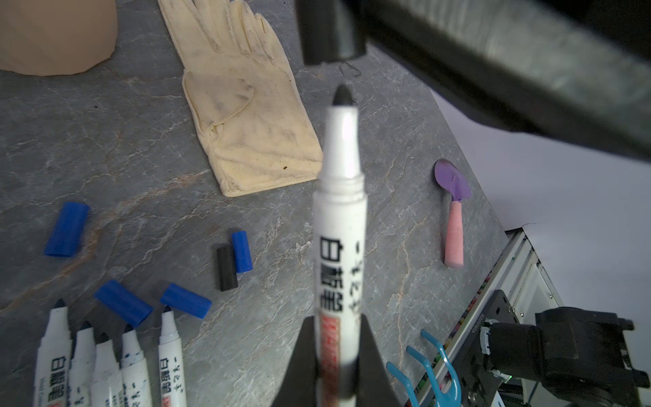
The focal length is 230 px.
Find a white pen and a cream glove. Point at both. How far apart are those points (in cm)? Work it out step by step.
White pen: at (340, 318), depth ≈ 5.7 cm
Cream glove: at (256, 134), depth ≈ 25.5 cm
Offset across the image ≈ 12.8 cm
Depth offset = 25.5 - 5.7 = 19.8 cm
Straight-line distance = sqrt(offset across the image^2 + depth offset^2) = sqrt(12.8^2 + 19.8^2) = 23.6 cm
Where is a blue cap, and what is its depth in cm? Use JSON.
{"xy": [125, 304], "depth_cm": 15.8}
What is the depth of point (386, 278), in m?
0.292
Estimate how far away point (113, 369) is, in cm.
14.2
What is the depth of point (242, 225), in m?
0.223
